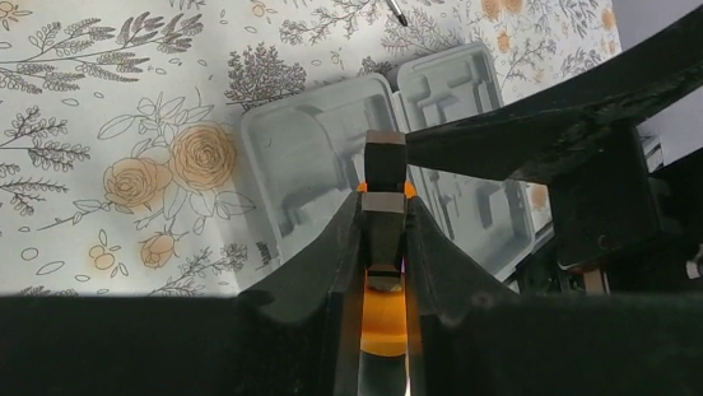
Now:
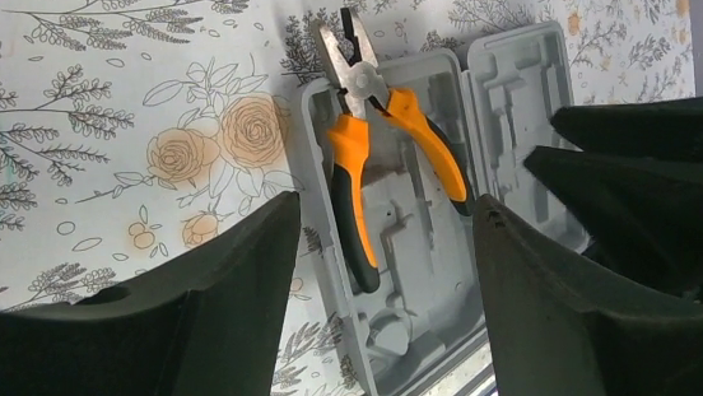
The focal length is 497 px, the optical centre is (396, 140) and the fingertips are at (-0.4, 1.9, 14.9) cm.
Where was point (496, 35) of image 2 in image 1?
[424, 57]
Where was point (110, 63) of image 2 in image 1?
[65, 102]
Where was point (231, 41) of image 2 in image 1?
[177, 77]
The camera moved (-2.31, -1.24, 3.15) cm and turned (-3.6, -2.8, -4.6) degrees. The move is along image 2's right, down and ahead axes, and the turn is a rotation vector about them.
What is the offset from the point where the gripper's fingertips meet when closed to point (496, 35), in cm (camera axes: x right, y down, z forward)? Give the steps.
Match in image 1: (424, 57)
Lens distortion: small
Without the rotation = (424, 57) rotated by (3.6, 2.8, 4.6) degrees = (457, 28)
Parallax in x = 457 - 496 = -39 px
Pixels from centre = 457 - 396 = 61 px
Depth = (focal length * move right - pixels from centre * move ahead) / parallax = (497 * (-2.31) - 61 * 3.15) / (-39) = (-1148.07 - 192.15) / (-39) = -1340.22 / (-39) = 34.4 cm
Right of the camera = (x - centre x) * depth / focal length = (496 - 396) * 34.4 / 497 = 6.9 cm
Down from the camera = (y - centre y) * depth / focal length = (35 - 140) * 34.4 / 497 = -7.3 cm
Offset = (right, down, depth) - fingertips = (6.9, -7.3, 34.4) - (-0.4, 1.9, 14.9) = (7.3, -9.2, 19.5) cm
Is that point where the fingertips would close? no
